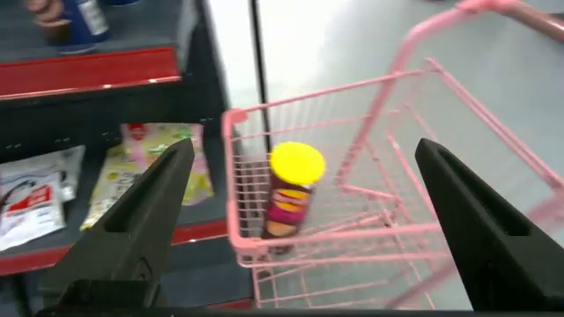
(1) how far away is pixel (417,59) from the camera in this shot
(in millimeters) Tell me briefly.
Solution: In camera coordinates, pixel (417,59) has a depth of 2185 millimeters.
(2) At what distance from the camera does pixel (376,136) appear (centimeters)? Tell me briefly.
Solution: The camera is separated from pixel (376,136) by 155.6 centimeters.
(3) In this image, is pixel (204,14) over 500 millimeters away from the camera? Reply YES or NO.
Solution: YES
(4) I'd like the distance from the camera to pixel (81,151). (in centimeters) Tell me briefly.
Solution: The camera is separated from pixel (81,151) by 79.3 centimeters.
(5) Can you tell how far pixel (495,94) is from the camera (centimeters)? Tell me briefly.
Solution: The range from the camera to pixel (495,94) is 193.5 centimeters.
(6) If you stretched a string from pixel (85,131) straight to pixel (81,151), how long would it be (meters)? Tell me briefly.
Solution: The vector from pixel (85,131) to pixel (81,151) has a length of 0.064 meters.
